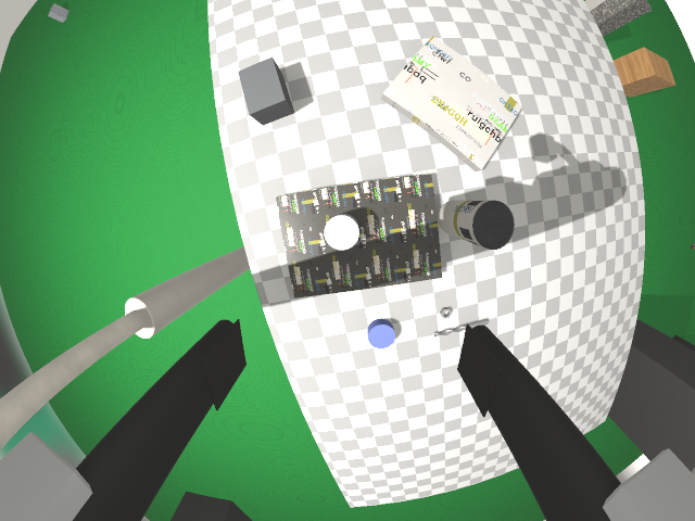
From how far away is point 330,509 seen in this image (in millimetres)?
1540

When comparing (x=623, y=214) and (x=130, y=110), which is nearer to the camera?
(x=623, y=214)

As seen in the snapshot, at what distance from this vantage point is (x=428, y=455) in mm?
493

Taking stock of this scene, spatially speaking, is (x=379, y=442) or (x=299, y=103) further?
(x=379, y=442)

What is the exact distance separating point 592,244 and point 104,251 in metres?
2.048

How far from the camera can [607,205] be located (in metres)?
0.362

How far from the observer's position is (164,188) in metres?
1.057

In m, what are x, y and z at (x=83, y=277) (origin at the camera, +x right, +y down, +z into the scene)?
(-1.750, 0.111, 1.183)

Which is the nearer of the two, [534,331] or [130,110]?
[534,331]

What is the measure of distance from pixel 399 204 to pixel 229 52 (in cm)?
38.7

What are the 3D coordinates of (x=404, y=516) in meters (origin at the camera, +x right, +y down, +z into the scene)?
(0.491, 2.202, 1.558)

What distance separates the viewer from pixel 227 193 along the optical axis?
105.8cm

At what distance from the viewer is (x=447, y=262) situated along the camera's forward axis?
39.8 cm

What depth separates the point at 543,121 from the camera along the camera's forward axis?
340 mm

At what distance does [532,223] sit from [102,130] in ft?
6.453

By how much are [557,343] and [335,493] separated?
1.931 metres

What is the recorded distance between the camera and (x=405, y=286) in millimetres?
408
